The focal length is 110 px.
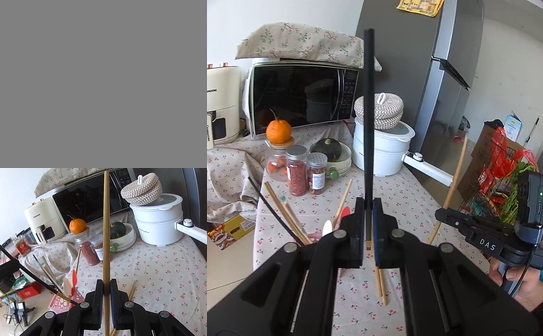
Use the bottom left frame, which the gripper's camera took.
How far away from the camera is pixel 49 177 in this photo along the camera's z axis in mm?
450

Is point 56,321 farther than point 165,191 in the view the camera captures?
No

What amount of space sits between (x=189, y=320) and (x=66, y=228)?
2.295ft

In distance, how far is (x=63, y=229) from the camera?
2.445 feet

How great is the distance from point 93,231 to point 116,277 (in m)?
0.371

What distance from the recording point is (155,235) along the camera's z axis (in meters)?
0.420

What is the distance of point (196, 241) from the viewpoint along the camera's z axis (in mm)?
459

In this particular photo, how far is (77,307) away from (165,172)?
69.8 centimetres

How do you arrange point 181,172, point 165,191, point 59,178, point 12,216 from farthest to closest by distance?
1. point 12,216
2. point 165,191
3. point 59,178
4. point 181,172

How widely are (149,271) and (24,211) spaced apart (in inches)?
31.59

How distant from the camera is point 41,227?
0.640m

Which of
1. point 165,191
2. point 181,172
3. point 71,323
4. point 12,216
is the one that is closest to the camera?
point 71,323

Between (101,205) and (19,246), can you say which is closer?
(101,205)

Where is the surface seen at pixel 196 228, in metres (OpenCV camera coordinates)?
(0.314, -0.083, 0.287)

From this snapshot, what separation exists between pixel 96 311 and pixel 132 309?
0.026m

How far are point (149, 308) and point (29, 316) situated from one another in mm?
1034

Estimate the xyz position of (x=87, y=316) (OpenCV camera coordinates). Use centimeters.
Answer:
(-1.1, 4.5, 7.0)

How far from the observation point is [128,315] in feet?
0.236

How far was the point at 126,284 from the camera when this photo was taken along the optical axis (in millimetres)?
369

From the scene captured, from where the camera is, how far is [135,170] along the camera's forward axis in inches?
21.99

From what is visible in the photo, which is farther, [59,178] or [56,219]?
[56,219]

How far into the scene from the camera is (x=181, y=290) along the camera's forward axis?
26.2cm

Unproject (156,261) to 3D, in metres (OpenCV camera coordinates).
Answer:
(0.196, 0.034, 0.396)
